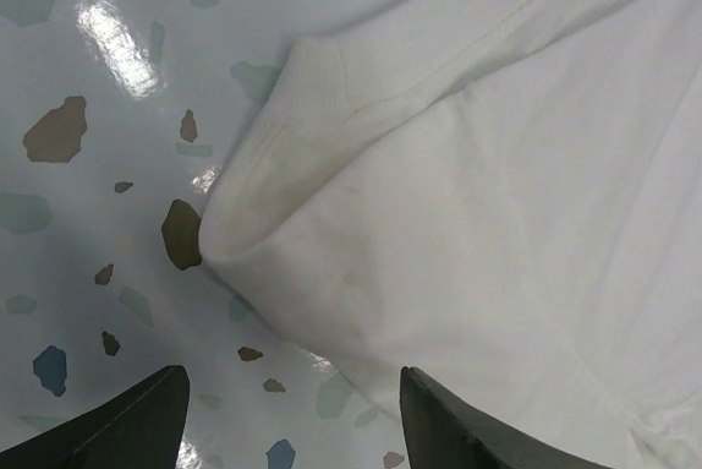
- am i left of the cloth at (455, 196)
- yes
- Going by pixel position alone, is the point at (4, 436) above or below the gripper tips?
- below
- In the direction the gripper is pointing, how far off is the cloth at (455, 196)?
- 6.3 centimeters
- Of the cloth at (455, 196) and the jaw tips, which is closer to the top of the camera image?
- the cloth at (455, 196)
